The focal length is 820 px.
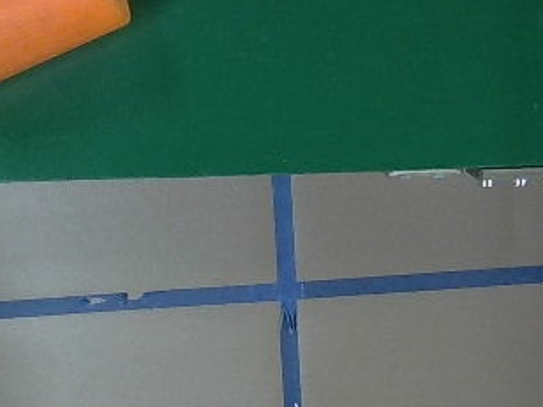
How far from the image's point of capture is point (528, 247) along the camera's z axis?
441mm

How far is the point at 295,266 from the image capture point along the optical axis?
44.4 cm

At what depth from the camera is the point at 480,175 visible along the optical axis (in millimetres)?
363

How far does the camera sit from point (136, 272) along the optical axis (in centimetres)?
44.5

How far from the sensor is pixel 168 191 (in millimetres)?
435

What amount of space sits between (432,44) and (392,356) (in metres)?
0.184

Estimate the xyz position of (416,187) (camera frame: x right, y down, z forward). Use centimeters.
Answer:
(7.7, -0.8, 43.5)

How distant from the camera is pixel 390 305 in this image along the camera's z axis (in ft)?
1.471

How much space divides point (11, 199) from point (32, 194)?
12mm

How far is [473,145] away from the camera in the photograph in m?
0.358

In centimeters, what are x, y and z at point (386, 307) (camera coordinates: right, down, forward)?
(6.3, 5.7, 44.8)

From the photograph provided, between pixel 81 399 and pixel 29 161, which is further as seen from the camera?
pixel 81 399

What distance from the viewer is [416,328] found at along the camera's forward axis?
1.480 feet

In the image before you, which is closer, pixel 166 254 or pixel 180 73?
pixel 180 73

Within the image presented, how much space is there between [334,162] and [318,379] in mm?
152

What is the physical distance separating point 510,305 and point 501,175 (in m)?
0.115

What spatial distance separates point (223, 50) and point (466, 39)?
10.2 centimetres

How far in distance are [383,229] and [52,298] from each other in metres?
0.185

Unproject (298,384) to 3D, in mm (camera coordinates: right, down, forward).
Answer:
(15, 103, 458)

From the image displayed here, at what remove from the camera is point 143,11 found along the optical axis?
351 mm

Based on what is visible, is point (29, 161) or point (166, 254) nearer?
point (29, 161)
